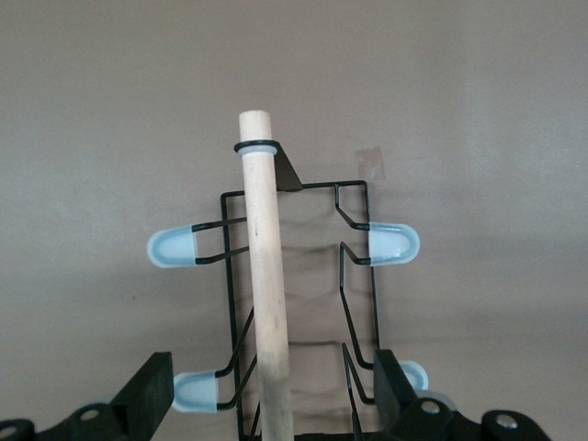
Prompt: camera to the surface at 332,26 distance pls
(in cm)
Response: 31.8 cm or so.

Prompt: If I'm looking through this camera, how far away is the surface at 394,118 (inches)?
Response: Maybe 12.3 in.

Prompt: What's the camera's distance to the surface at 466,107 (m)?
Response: Estimated at 0.307 m.

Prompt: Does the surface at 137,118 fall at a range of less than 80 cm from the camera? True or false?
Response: True

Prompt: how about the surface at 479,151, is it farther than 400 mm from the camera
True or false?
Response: False

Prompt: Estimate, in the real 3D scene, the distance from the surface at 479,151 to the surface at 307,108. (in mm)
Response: Just about 154 mm.

